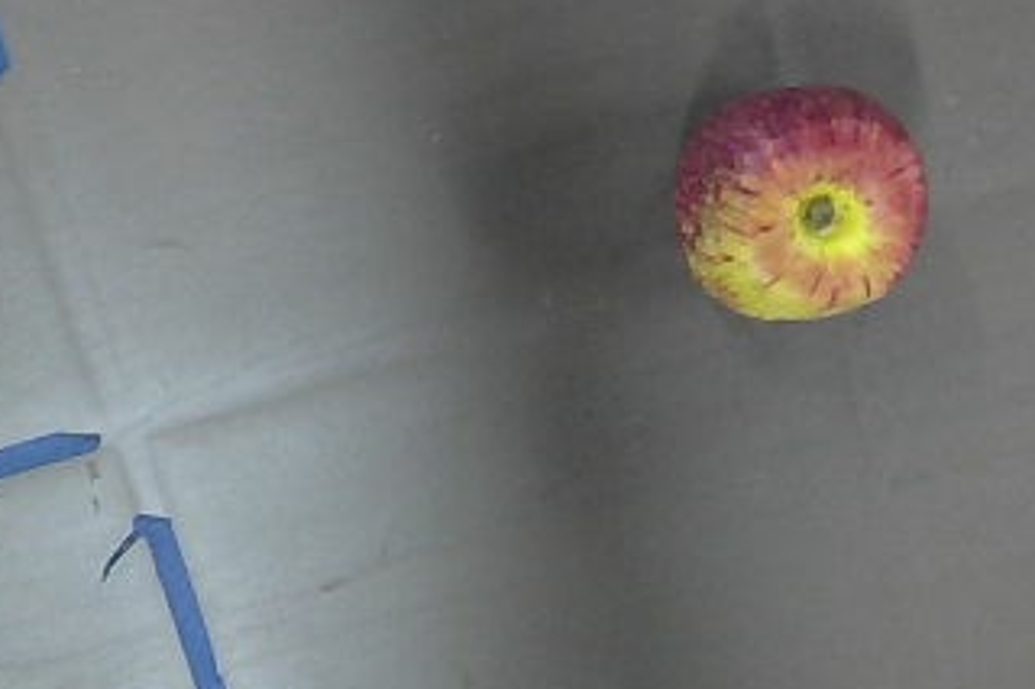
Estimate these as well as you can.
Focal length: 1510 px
Seen through the back of a slide of this image, which side holds the apple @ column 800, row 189, left or right? Answer: left
If the robot shifts sideways to the camera's right, does it go away from or toward the apple? Answer: toward
